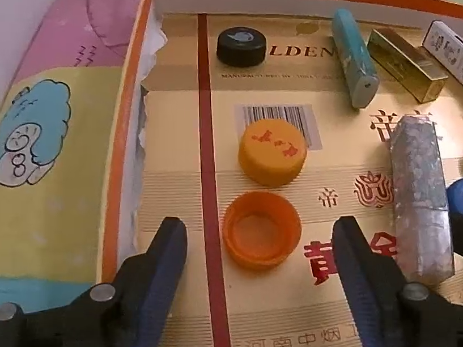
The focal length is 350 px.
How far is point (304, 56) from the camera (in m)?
0.217
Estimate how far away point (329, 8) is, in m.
0.244
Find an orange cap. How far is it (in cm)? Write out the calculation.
Position in the image: (260, 225)
Edge pixels: (232, 257), (288, 201)
Apparent size = sqrt((288 - 232)^2 + (257 - 201)^2) = 79 px
True size ≈ 3.2 cm
Distance = focal length * true size / apparent size = 350 * 3.2 / 79 = 14.2 cm
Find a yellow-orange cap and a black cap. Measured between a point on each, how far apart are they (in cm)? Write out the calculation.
Yellow-orange cap: pixel (273, 146), depth ≈ 14.9 cm
Black cap: pixel (242, 46), depth ≈ 19.6 cm
Offset across the image ≈ 5.8 cm
Depth offset = 19.6 - 14.9 = 4.7 cm
Distance = sqrt(offset across the image^2 + depth offset^2) = sqrt(5.8^2 + 4.7^2) = 7.5 cm
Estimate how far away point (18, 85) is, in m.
0.183
